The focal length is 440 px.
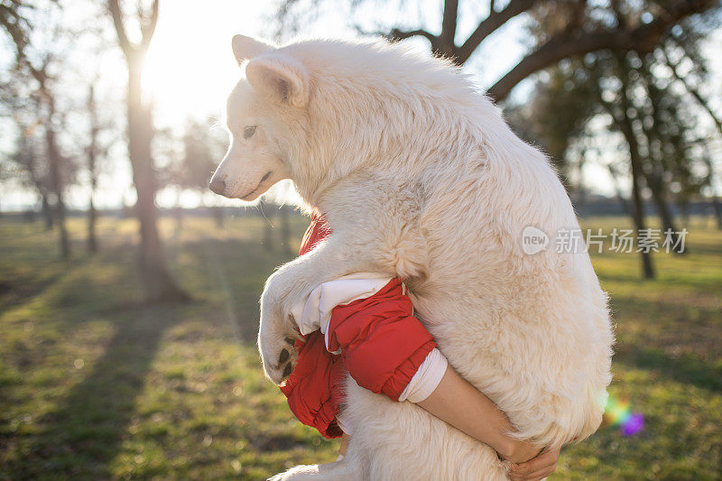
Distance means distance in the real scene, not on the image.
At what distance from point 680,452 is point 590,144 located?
17.9 metres

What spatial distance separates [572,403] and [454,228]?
2.35 ft

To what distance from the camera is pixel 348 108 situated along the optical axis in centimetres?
182

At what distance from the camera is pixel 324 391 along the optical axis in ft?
5.61

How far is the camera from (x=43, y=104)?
5566 mm

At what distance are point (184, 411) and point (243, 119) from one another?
5.61 meters

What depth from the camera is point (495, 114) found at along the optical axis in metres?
1.76

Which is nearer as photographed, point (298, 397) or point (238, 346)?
point (298, 397)

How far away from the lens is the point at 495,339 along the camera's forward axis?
4.87 ft

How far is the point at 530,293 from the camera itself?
146cm

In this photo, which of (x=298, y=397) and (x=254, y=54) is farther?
(x=254, y=54)

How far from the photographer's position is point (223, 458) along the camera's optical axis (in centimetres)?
509

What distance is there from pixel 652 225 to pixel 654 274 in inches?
819

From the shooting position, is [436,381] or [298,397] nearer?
[436,381]

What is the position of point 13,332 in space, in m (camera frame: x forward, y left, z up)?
(10.36, 8.16, -2.16)

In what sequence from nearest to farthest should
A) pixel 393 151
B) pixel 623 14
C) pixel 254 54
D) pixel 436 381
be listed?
pixel 436 381 → pixel 393 151 → pixel 254 54 → pixel 623 14

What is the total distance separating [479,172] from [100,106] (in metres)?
24.7

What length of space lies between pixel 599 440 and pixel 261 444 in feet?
14.2

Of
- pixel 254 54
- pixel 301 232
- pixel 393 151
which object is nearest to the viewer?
pixel 393 151

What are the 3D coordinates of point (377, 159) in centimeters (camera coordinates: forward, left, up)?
(172, -7, 32)

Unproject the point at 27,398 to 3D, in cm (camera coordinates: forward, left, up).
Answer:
(662, 501, -237)

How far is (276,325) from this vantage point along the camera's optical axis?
175 centimetres

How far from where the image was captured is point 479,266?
4.91 ft
